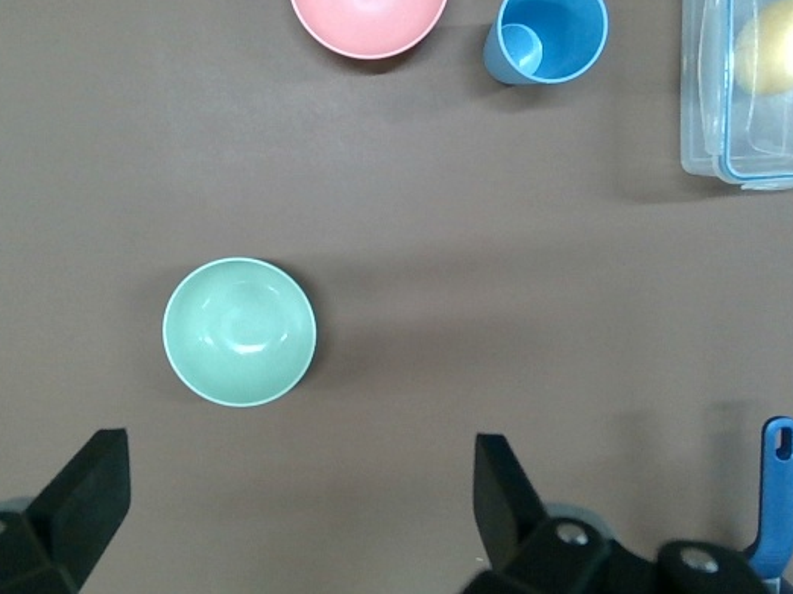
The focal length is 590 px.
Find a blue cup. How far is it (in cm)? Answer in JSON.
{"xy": [549, 31], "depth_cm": 51.5}
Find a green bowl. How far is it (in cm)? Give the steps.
Pixel: (239, 321)
Endpoints: (163, 332), (315, 332)
Size in the image = 315 − 163 = 152 px
Physical size ≈ 13.3 cm
Depth = focal length × physical size / size in the image = 590 × 13.3 / 152 = 51.6 cm
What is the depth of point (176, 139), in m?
0.548
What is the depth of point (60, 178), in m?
0.551
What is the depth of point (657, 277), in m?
0.561
